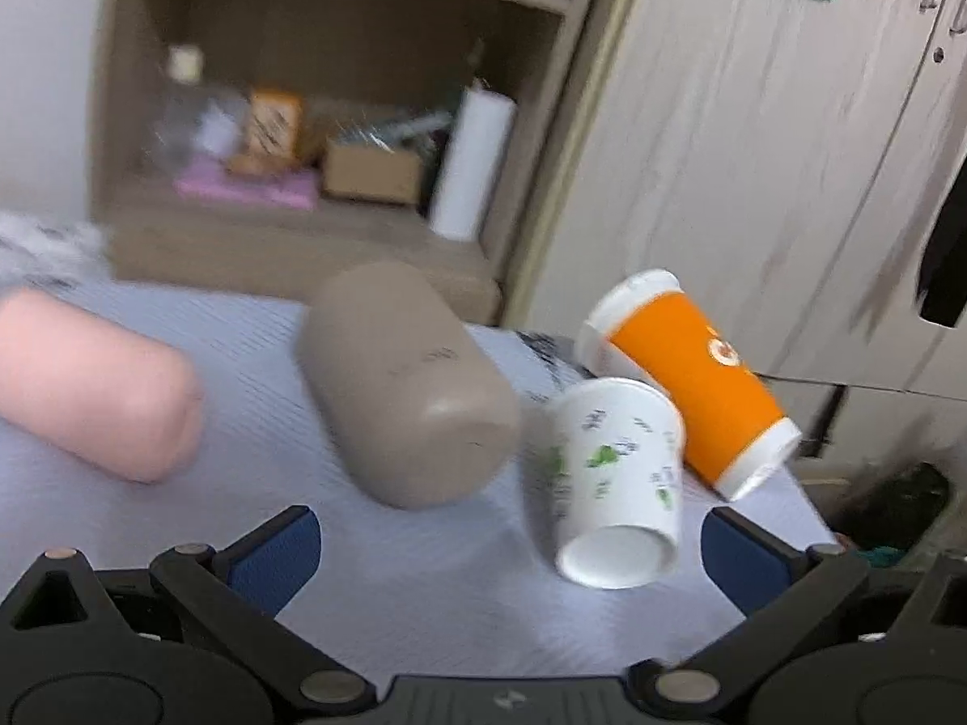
Query: To pan the camera from the orange paper cup at (649, 333) toward the taupe cup at (424, 417), which way should it not turn, left or right?
Result: right
Query: With image x growing to the right, if the target is the orange paper cup at (649, 333) and the gripper is at the taupe cup at (424, 417), is the error (target x minus gripper x) positive or negative?
Result: positive
Query: If the orange paper cup at (649, 333) gets picked up only if it is not farther from the camera than the taupe cup at (424, 417), does the orange paper cup at (649, 333) get picked up?
Result: no
Query: Stretching a string straight from the camera to each, which of the orange paper cup at (649, 333) or the taupe cup at (424, 417) needs less string?
Result: the taupe cup
